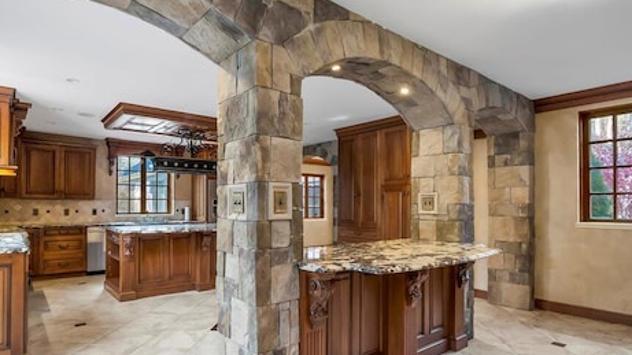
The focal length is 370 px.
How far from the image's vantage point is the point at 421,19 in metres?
2.62

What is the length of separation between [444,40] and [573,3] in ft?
2.60

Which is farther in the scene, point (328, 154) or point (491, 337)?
point (328, 154)

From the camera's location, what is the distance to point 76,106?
456 centimetres

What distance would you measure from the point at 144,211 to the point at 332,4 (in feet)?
20.6

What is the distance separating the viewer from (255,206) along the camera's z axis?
190 centimetres

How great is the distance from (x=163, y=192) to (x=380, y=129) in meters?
4.61

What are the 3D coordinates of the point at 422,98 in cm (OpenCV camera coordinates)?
(89, -66, 319)

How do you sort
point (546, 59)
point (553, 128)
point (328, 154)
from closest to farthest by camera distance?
1. point (546, 59)
2. point (553, 128)
3. point (328, 154)

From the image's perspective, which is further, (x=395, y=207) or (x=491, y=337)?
(x=395, y=207)

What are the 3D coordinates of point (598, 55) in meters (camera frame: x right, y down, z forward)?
(2.38, -1.02, 3.30)

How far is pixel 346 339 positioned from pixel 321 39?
1.92 meters

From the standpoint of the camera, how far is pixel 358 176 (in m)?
6.16

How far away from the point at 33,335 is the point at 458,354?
3.87m

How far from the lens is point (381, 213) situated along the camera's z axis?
577cm

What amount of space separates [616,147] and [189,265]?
538cm

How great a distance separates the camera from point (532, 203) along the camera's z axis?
15.0 feet

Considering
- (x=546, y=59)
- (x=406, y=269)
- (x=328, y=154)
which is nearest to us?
(x=406, y=269)

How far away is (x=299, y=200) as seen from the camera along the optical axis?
2122mm

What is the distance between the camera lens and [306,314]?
209cm

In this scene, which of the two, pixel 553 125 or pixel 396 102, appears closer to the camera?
pixel 396 102

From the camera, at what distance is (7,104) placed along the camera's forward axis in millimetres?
3772

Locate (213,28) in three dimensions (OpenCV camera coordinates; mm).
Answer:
(-557, -799, 2005)
